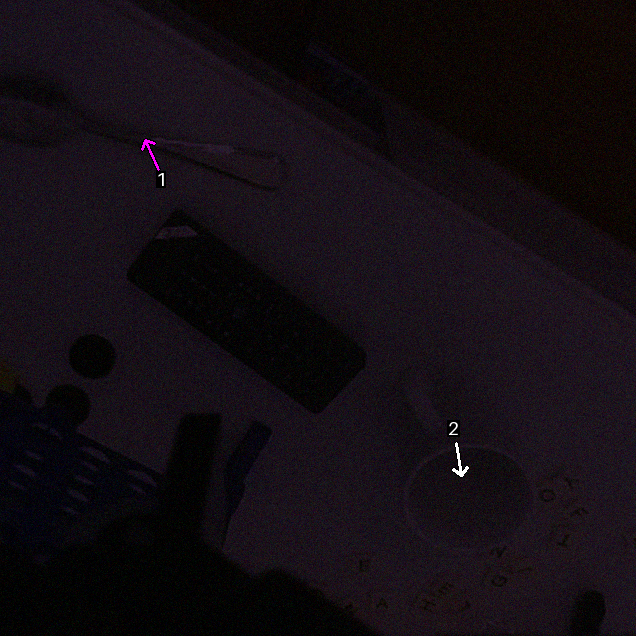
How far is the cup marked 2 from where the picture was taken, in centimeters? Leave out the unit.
58.9
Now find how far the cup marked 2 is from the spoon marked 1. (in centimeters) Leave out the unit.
29.7
